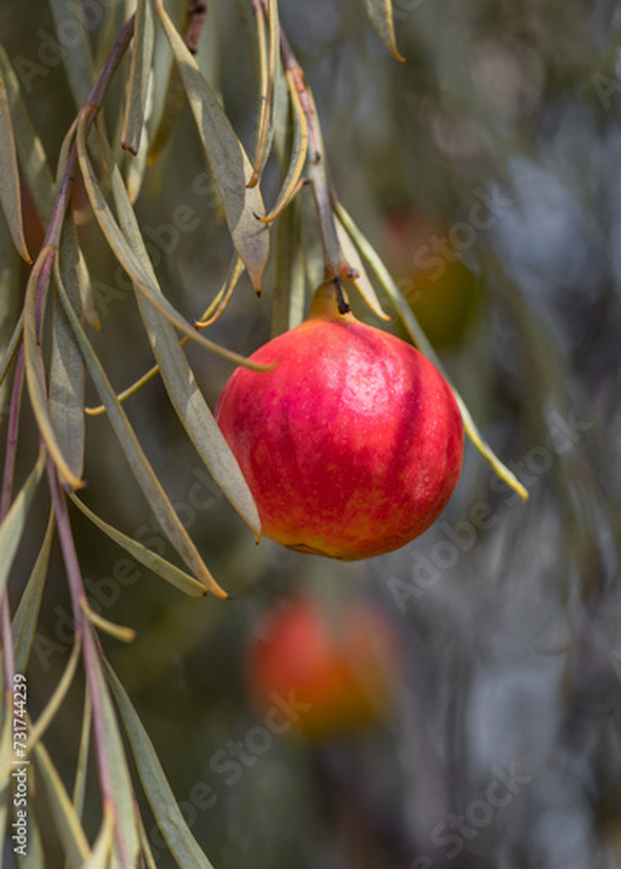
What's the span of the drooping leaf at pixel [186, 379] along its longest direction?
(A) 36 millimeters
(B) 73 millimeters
(A) 36 millimeters

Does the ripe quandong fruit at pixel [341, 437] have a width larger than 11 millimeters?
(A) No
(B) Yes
(B) Yes

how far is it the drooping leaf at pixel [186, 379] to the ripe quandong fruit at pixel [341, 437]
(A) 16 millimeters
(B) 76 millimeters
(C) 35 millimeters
(A) 16 millimeters

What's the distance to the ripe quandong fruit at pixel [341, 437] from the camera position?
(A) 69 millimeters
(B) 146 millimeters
(B) 146 millimeters

